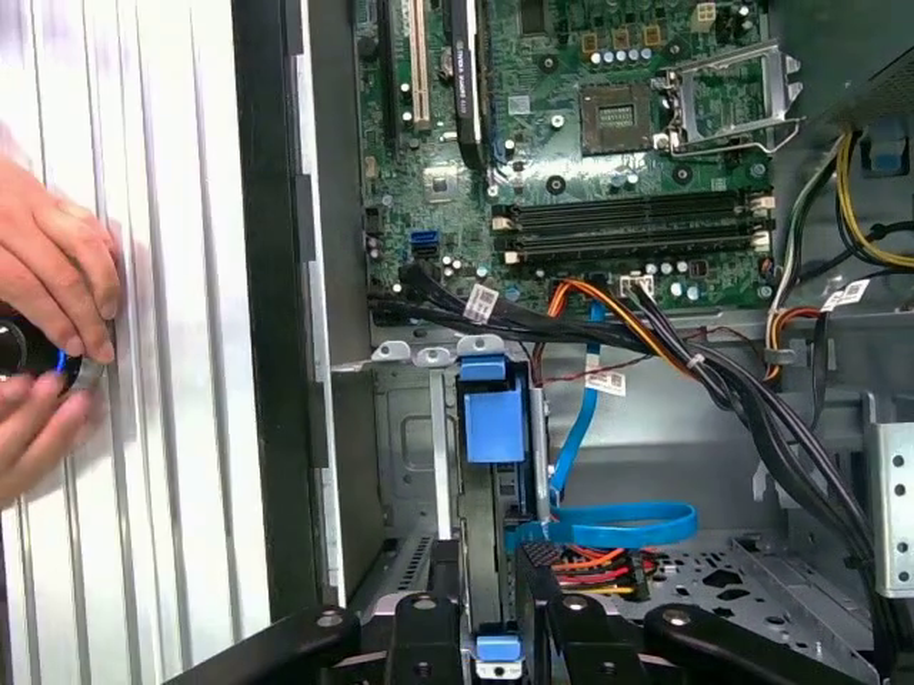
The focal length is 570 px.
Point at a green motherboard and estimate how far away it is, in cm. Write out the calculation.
Pixel: (569, 179)
Endpoints: (363, 154), (766, 154)
Size in the image = 766 − 363 = 403 px
Real size ≈ 24.4 cm
Depth = focal length × real size / size in the image = 570 × 24.4 / 403 = 34.5 cm
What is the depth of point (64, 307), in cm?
36.3
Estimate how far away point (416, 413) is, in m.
0.372
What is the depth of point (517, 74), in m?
0.350
